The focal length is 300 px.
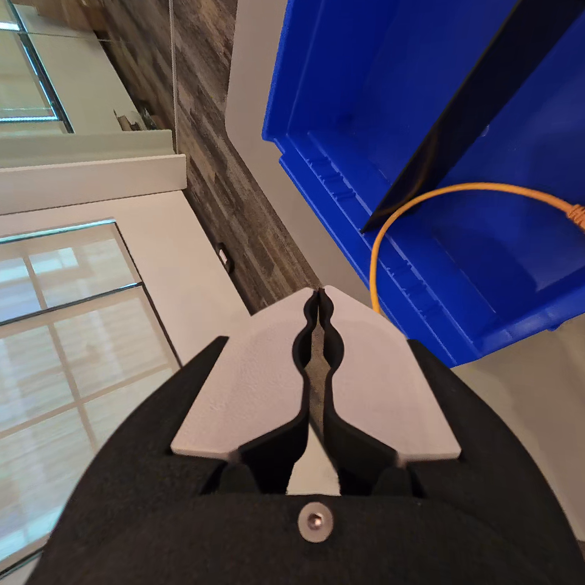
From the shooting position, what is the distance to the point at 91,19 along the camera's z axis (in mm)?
3925

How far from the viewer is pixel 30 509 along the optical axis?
6.401ft

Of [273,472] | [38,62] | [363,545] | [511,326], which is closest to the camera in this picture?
[363,545]

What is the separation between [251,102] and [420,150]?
15.18 inches

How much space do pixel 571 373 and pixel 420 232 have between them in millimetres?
178

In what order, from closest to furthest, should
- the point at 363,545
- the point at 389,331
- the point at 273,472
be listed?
1. the point at 363,545
2. the point at 273,472
3. the point at 389,331

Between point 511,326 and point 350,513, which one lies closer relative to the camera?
point 350,513

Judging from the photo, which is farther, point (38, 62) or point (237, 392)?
point (38, 62)

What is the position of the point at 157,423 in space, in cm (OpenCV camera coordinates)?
(-3.0, 3.0, 7.0)

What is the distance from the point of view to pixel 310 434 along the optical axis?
2.498m

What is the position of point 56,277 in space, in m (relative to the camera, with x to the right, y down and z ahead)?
(-1.922, -0.107, 2.710)

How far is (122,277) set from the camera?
2859 millimetres

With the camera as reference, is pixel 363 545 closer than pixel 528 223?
Yes

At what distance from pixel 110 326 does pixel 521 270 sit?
2914 mm

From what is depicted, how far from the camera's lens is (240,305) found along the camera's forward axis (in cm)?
294.2

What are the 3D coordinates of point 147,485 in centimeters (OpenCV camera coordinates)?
(-2.7, 3.6, 5.8)

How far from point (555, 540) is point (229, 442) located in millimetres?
61

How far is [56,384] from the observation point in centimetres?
232.2

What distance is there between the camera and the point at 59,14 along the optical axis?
3.997 metres

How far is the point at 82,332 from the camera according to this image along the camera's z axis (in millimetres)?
2543

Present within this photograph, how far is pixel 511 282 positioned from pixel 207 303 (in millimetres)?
2781

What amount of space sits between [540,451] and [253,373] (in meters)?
0.343

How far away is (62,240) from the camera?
2.889m
